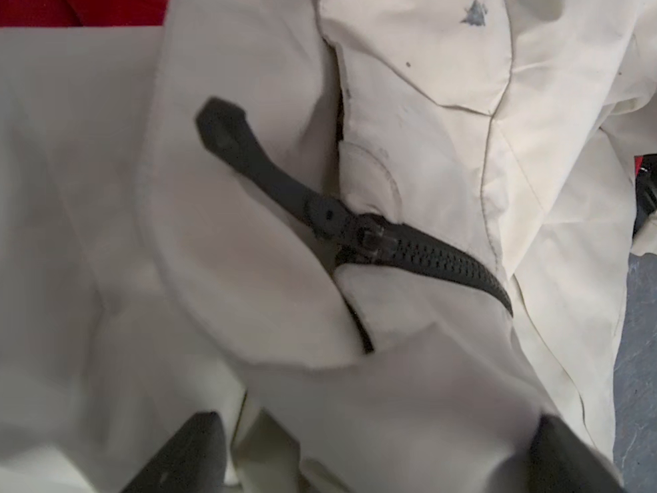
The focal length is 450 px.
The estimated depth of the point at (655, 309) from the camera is 471 mm.
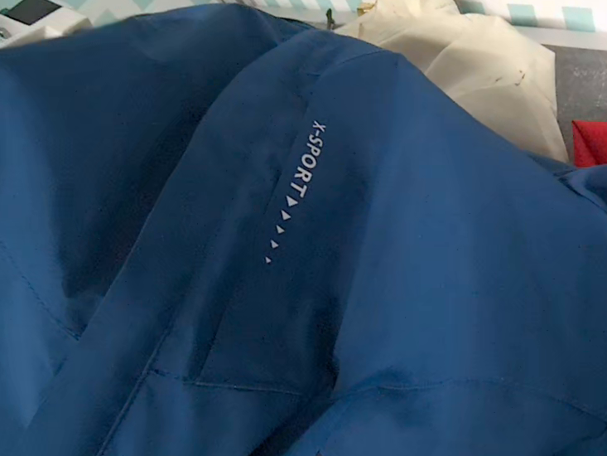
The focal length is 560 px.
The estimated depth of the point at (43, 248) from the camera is 246 mm.
